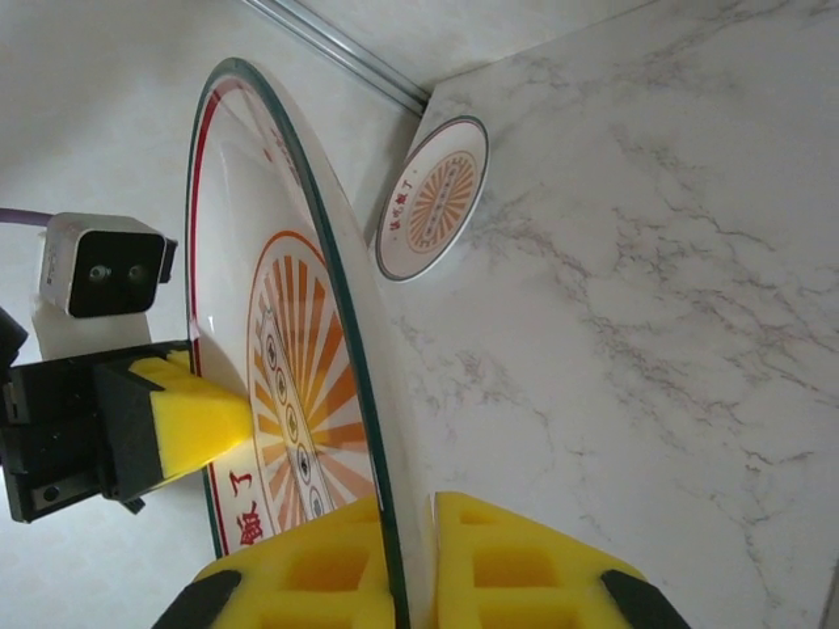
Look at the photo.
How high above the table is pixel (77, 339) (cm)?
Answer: Roughly 28.5 cm.
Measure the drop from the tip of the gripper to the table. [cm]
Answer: Roughly 22.6 cm.
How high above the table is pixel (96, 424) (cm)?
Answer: Roughly 26.6 cm.
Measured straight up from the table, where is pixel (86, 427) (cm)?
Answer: Roughly 26.9 cm.
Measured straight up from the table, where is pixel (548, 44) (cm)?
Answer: Roughly 0.0 cm.
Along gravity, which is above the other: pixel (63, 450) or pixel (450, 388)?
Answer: Pixel (63, 450).
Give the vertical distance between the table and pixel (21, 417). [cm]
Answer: Roughly 29.3 cm.
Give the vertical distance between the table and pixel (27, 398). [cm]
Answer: Roughly 29.3 cm.
